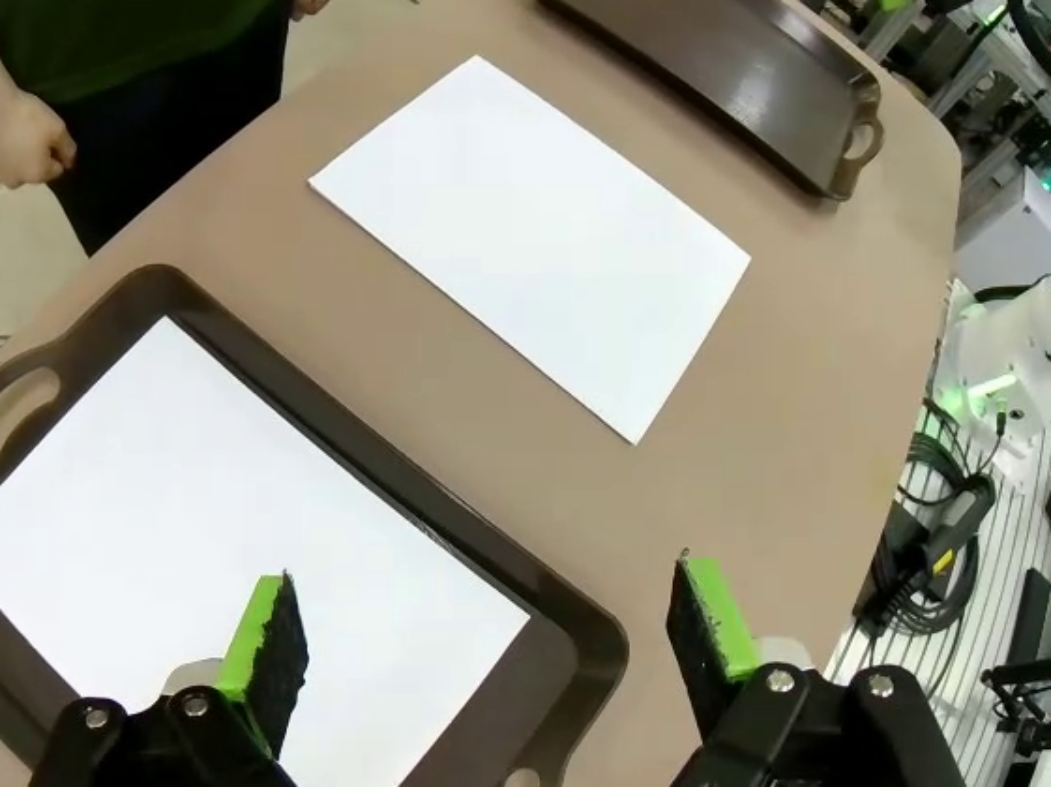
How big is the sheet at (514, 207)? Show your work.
Real span ~ 29.8 cm
Edge pixels: (396, 113), (694, 352)
Span in pixels = sqrt((694 - 396)**2 + (352 - 113)**2) = 382 px
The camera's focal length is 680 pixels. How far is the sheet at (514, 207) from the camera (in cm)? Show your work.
Distance from the camera = focal length * real span / span in pixels = 680 * 29.8 / 382 = 53.0 cm
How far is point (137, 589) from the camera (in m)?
0.350
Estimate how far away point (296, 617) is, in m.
0.142
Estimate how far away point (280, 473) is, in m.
0.393
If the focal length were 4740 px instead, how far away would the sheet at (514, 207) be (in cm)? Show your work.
Distance from the camera = focal length * real span / span in pixels = 4740 * 29.8 / 382 = 369.8 cm
